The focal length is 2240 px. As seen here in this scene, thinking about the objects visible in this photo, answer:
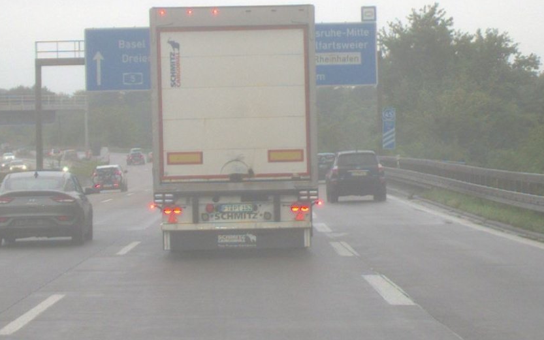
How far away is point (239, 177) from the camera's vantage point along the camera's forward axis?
34.2 metres

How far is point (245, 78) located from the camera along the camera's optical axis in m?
34.2

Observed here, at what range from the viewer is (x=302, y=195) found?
112 ft

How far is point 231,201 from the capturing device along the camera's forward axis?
34265 millimetres

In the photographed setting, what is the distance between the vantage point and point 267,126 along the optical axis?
34.2 metres

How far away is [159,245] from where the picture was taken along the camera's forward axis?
34202mm

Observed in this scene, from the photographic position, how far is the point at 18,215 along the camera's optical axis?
40.4m

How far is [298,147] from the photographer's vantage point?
34.2 metres

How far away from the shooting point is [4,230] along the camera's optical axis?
134ft

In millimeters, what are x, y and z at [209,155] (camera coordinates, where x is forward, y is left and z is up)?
(34218, 959, 221)
